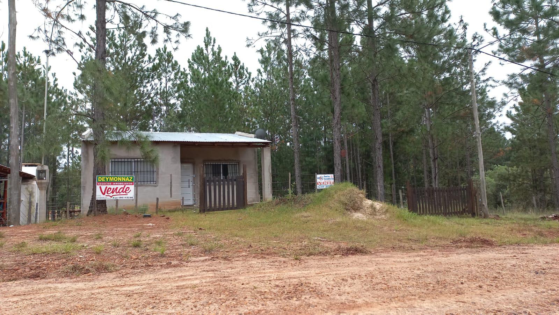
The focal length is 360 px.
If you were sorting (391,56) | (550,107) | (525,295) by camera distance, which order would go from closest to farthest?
1. (525,295)
2. (391,56)
3. (550,107)

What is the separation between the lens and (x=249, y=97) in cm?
2545

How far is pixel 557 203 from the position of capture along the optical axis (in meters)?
18.9

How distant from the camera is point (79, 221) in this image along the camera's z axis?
10.4 meters

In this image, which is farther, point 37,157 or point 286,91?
point 286,91

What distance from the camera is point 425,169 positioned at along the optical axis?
23.8 m

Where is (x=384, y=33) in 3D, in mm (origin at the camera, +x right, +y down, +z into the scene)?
(4003, -4742, 13805)

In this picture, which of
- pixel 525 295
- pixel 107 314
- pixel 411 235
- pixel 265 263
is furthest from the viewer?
pixel 411 235

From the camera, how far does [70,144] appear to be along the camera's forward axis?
40.7 ft

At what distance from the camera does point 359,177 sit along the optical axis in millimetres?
24734

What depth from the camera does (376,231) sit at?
8.90m

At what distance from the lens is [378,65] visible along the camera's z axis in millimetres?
14289

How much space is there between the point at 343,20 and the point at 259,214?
789 centimetres

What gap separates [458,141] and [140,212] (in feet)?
58.7

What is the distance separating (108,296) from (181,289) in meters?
0.76

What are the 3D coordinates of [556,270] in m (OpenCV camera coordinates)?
(3.98, 1.62, 5.21)

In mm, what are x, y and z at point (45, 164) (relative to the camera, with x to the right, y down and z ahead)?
(-15150, 453, 23484)

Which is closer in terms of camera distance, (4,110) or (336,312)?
(336,312)

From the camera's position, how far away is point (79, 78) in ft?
37.4

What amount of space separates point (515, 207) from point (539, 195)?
3117 millimetres

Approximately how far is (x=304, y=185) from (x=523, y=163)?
14079 millimetres

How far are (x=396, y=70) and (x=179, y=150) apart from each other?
9.73m
